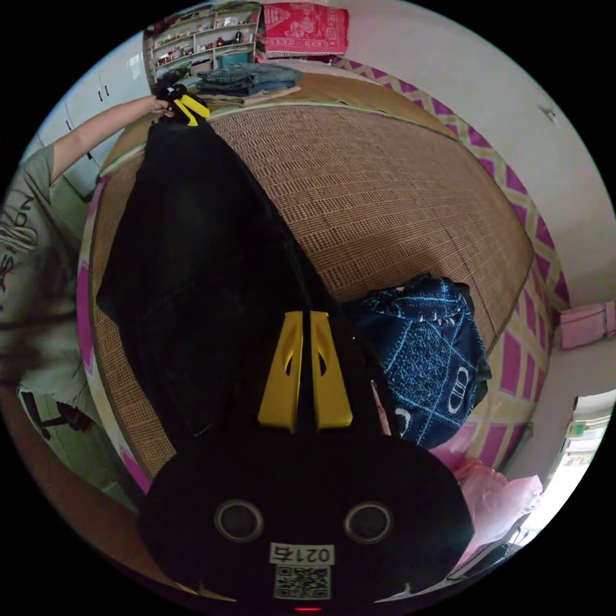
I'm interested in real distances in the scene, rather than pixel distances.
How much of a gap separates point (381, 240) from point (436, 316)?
18.4 centimetres

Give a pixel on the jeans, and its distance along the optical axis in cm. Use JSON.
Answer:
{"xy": [205, 269], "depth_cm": 25.4}

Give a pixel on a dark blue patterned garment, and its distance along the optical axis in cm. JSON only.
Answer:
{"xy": [423, 359], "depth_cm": 24.4}

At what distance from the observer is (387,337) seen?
0.23 metres

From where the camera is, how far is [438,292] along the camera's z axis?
27.4 centimetres

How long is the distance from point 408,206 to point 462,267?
21.9cm

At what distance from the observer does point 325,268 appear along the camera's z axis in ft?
0.99

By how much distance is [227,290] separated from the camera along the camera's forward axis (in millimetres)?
249

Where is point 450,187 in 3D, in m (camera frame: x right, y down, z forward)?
(0.537, -0.482, 0.464)

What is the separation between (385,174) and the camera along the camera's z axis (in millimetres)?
397

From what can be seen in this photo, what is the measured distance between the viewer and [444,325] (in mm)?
274

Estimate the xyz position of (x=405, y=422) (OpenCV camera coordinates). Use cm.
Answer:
(14.5, 16.2, 22.4)

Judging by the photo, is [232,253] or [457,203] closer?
[232,253]

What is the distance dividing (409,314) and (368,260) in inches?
5.16

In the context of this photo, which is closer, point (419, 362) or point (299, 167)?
point (419, 362)

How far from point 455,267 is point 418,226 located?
0.14 m

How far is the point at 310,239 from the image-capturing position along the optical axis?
31.1 cm

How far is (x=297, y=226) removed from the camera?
0.31 metres

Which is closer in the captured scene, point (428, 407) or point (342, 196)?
point (428, 407)
